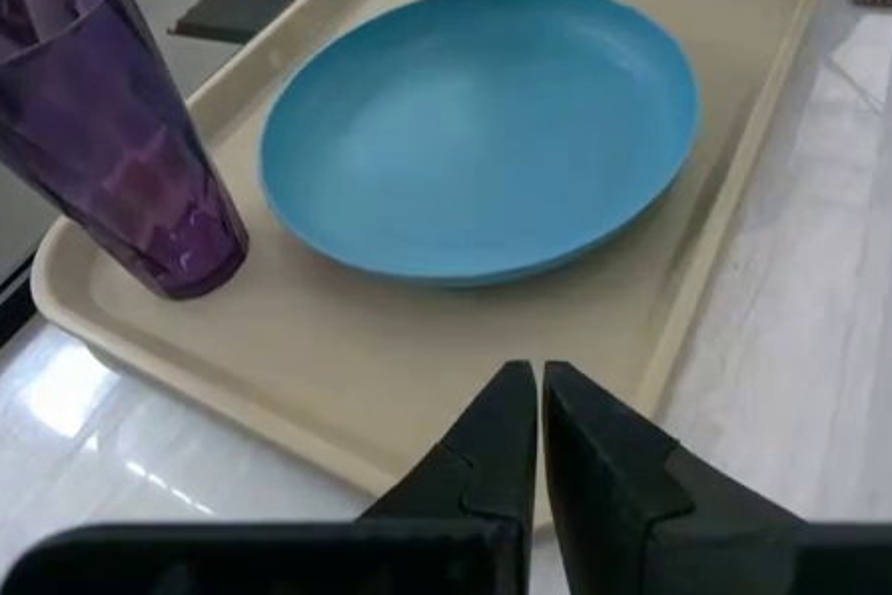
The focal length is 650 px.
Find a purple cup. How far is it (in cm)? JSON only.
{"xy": [26, 56], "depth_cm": 23.7}
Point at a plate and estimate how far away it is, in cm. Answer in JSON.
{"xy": [479, 132], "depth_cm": 41.7}
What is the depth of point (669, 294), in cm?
32.0
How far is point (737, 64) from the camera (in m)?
0.413
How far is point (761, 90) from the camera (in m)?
0.370
